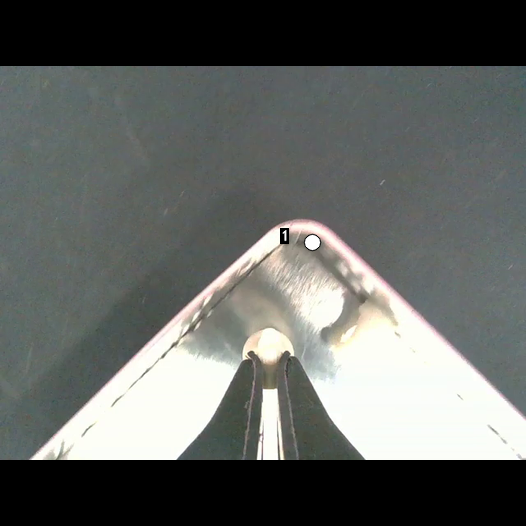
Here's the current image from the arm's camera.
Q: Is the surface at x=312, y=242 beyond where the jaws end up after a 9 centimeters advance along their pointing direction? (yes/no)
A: No
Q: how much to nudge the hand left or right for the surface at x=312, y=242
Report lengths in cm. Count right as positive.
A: 1.9
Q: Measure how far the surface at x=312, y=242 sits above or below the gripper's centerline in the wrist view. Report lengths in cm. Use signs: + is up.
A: 1.9
